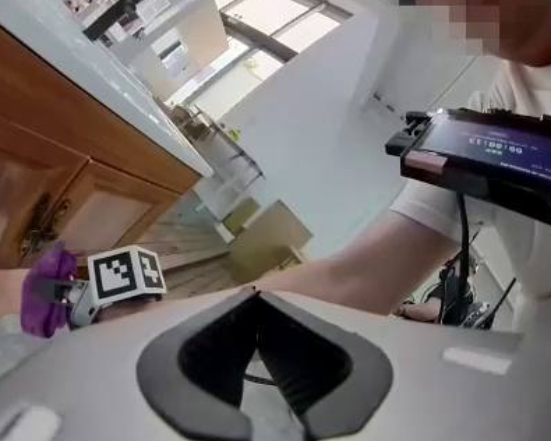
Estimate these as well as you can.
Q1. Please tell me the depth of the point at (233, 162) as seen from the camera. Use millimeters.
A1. 2654mm.

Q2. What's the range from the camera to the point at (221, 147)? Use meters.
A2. 2.739m.

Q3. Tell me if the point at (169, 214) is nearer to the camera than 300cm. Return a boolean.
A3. True

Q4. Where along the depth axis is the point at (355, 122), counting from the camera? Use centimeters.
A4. 273.9cm.

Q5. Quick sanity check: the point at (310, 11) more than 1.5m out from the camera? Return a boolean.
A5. True

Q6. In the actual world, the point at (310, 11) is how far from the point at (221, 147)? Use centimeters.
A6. 381.0cm.

